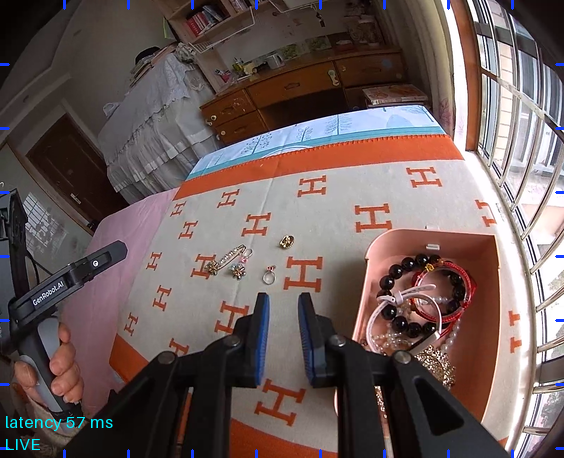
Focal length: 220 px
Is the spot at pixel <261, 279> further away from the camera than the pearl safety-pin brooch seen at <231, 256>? No.
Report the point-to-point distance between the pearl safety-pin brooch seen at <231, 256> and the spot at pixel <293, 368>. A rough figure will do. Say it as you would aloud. One hundred eighty-eight millimetres.
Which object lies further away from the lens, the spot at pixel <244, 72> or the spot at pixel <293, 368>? The spot at pixel <244, 72>.
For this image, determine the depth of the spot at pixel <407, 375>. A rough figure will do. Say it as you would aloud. Fifty-two millimetres.
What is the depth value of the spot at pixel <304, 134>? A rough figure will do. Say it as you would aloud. Four hundred forty-six millimetres.
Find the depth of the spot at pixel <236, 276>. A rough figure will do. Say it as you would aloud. Two hundred ninety-three millimetres.
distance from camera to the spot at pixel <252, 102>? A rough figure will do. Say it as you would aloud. One thousand twenty-four millimetres.
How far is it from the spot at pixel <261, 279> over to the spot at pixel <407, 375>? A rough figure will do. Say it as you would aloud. Two hundred thirty-two millimetres.
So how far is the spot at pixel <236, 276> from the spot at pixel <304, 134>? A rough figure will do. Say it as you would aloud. Three hundred forty-eight millimetres.
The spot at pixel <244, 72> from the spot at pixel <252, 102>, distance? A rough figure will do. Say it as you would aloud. Four hundred forty-three millimetres.
